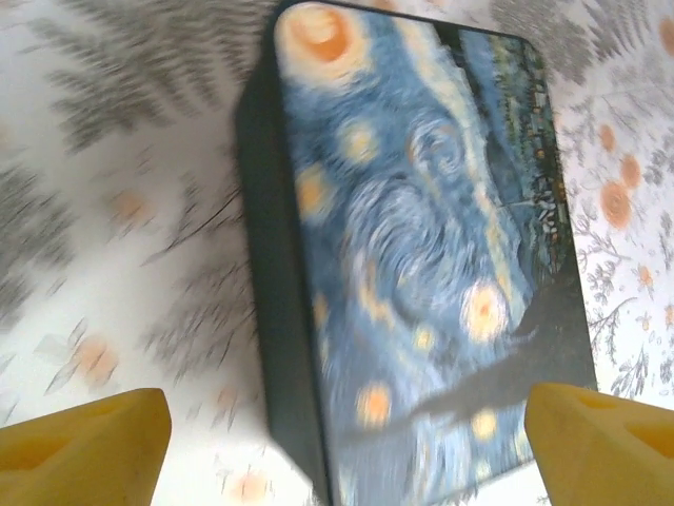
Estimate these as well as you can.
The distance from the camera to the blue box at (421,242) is 143 millimetres.
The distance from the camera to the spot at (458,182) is 154 millimetres.
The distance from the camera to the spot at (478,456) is 144 millimetres.
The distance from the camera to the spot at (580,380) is 172 millimetres.
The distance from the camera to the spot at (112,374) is 163 millimetres.
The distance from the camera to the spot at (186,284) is 179 millimetres.
